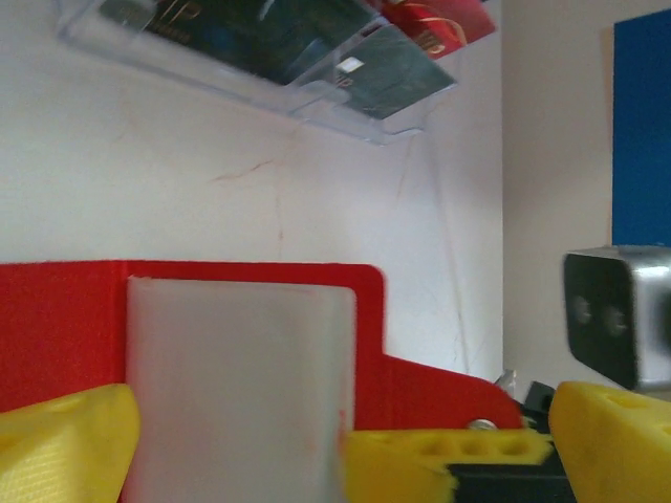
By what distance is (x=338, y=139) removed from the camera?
23.7cm

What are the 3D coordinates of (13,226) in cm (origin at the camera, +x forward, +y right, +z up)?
(11.1, -8.8, 0.7)

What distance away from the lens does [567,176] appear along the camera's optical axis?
1.906 ft

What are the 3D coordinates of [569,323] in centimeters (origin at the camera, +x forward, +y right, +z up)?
(15.6, 8.9, -2.8)

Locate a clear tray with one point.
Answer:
(345, 111)

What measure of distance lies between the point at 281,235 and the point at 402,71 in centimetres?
10.6

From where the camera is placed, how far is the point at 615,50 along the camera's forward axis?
0.544 m

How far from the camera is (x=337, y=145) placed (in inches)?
9.28

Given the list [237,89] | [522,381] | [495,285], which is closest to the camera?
[237,89]

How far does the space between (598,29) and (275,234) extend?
0.602 meters

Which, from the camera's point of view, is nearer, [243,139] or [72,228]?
[72,228]

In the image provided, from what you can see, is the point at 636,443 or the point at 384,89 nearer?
the point at 636,443

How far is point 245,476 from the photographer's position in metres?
0.122

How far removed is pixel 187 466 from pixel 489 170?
1.551ft

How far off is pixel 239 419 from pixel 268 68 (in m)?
0.141

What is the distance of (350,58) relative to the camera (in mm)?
190

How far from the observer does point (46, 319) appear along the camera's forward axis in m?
0.107

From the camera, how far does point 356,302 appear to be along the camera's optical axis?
0.130m
